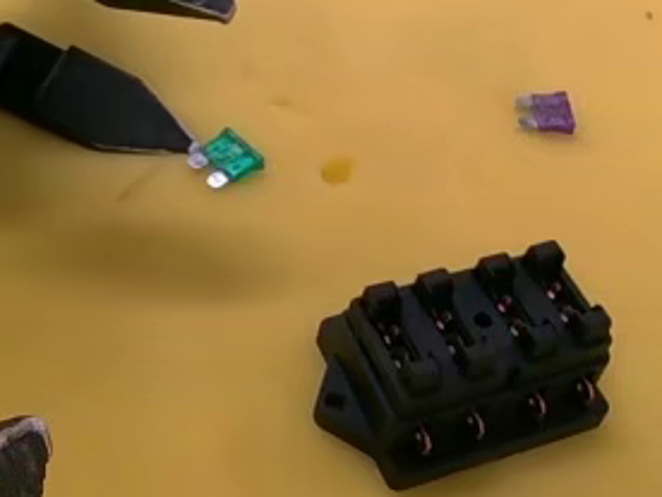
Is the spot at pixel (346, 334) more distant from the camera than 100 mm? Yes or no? yes
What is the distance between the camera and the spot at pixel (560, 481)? 23.0 cm
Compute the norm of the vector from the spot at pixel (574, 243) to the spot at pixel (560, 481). 8.1 cm
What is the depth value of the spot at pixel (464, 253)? 27.8 cm
